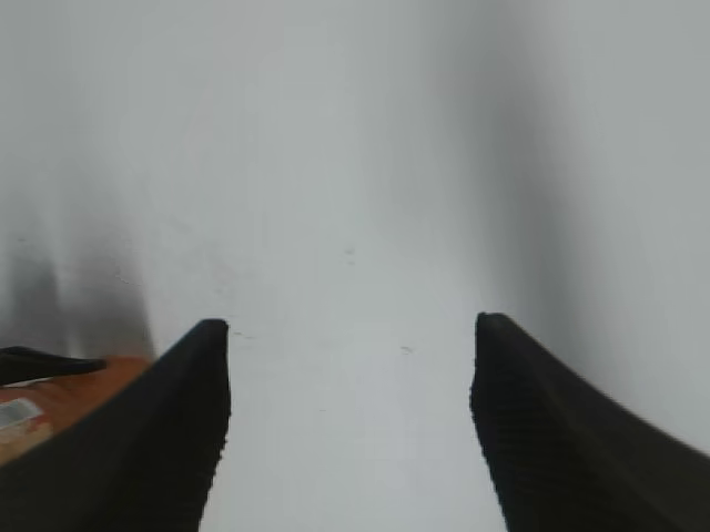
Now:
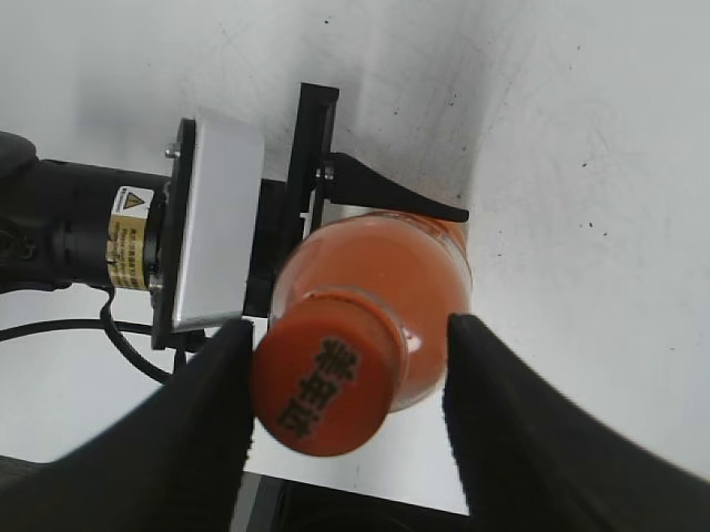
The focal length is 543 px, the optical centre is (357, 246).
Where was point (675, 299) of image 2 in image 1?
[320, 372]
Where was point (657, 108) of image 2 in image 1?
[264, 240]
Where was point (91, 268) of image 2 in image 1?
out of view
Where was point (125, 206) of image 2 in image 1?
out of view
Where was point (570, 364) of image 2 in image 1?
[266, 442]
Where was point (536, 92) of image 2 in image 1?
[184, 250]
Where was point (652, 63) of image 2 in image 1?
[251, 211]
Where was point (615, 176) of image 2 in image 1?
[252, 294]
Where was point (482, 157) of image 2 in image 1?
[162, 304]
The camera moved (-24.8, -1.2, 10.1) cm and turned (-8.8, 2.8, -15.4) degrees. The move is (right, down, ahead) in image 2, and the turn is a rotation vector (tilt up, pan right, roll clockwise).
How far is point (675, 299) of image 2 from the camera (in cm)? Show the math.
Same point in image 1: (320, 372)
Lens distortion: small
Without the rotation = (320, 372) rotated by (8.8, -2.8, 15.4) degrees = (274, 270)
Disparity in x = 274 - 675 = -401 px
Pixels from centre = 274 - 357 = -83 px
Depth = (focal length × move right - pixels from centre × move ahead) / disparity = (543 × (-24.8) - (-83) × 10.1) / (-401) = (-13466.4 - (-838.3)) / (-401) = -12628.1 / (-401) = 31.5 cm
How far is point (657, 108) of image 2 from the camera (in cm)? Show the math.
Same point in image 1: (264, 240)
Lens distortion: small
Without the rotation = (264, 240) rotated by (8.8, -2.8, 15.4) degrees = (251, 127)
Disparity in x = 251 - 657 = -406 px
Pixels from centre = 251 - 357 = -106 px
Depth = (focal length × move right - pixels from centre × move ahead) / disparity = (543 × (-24.8) - (-106) × 10.1) / (-406) = (-13466.4 - (-1070.6)) / (-406) = -12395.8 / (-406) = 30.5 cm
